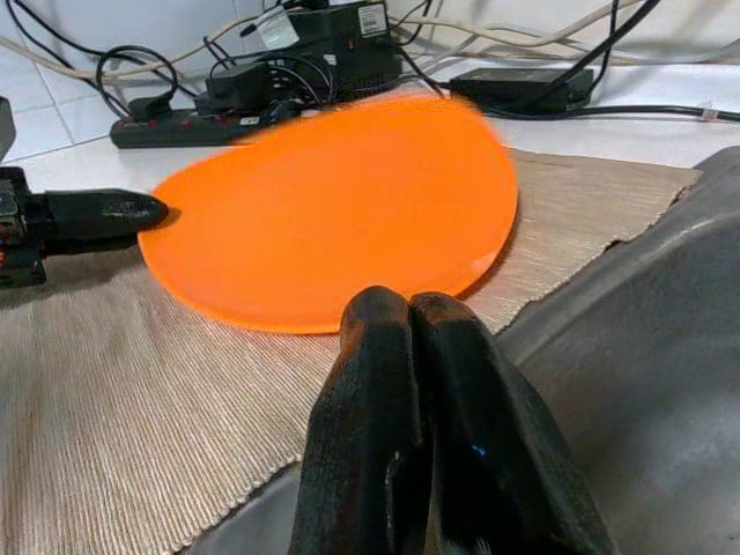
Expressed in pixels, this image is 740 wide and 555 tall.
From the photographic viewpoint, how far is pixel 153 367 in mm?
197

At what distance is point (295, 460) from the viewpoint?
0.477ft

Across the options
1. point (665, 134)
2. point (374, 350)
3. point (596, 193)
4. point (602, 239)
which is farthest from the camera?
point (665, 134)

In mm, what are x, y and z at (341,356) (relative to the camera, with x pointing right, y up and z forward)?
(-5, -14, 73)

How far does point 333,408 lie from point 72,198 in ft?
0.854

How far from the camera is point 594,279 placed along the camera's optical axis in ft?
0.689

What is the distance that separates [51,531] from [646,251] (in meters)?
0.266

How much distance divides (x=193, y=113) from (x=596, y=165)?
46.7 centimetres

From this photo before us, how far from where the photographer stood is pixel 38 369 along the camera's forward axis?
211mm

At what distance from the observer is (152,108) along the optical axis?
577mm

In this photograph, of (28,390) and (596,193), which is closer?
(28,390)

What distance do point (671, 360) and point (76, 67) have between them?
29.76 inches

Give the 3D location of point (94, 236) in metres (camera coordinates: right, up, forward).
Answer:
(-0.163, 0.020, 0.267)

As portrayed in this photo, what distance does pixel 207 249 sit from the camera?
276mm

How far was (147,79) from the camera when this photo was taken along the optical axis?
2.186 ft

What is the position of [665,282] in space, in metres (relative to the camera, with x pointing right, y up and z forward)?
(0.149, -0.006, 0.231)

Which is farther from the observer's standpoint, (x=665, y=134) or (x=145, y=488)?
(x=665, y=134)

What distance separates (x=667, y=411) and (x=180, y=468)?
0.278 meters

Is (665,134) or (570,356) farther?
(665,134)

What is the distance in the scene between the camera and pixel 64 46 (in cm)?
60.6

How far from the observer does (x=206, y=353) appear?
0.199 meters

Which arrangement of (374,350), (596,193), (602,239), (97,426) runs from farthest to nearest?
(596,193) → (602,239) → (97,426) → (374,350)

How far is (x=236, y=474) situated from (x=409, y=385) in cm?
10.4
